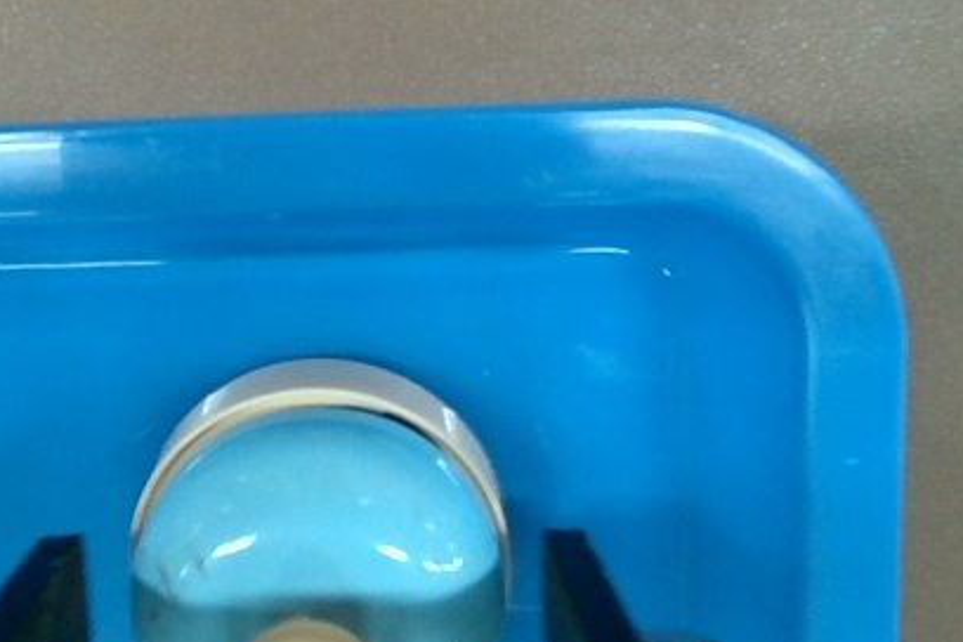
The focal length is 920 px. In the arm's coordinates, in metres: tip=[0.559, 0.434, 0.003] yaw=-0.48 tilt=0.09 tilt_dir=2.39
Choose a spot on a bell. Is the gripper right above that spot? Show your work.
Bell: at (317, 565)
Going straight down, the gripper lands at: (313, 560)
Error right in the image ≈ 0.006 m
Error up in the image ≈ 0.017 m
Image right, in the arm's axes = (cos(yaw), sin(yaw)) = (cos(-0.48), sin(-0.48)) = (0.887, -0.462)
Image up, in the arm's axes = (-sin(yaw), cos(yaw)) = (0.462, 0.887)
Move = error right × image right + error up × image up = 0.006 × (0.887, -0.462) + 0.017 × (0.462, 0.887) = (0.013, 0.012) m
Target = tip + move = (0.559, 0.434) + (0.013, 0.012) = (0.572, 0.446) m
Length of the move = √(0.013² + 0.012²) = 0.018 m
Lined up (within 0.02 m)? 0.018 < 0.02, so yes
